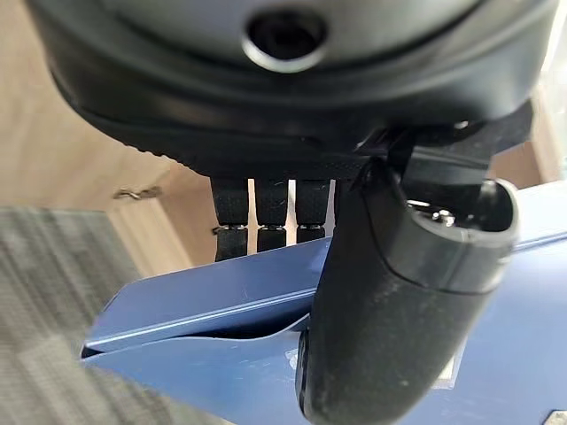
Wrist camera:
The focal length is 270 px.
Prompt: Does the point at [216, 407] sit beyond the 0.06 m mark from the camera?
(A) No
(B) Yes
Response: B

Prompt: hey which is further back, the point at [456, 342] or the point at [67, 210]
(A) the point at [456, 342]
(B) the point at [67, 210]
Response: B

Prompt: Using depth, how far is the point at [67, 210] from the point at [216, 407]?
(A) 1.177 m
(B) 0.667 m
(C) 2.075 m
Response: B

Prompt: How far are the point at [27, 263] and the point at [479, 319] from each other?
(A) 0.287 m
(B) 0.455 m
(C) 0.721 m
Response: C

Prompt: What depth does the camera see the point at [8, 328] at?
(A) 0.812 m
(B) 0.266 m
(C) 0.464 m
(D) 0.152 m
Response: C

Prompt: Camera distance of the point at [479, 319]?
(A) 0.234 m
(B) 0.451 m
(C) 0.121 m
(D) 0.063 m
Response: C

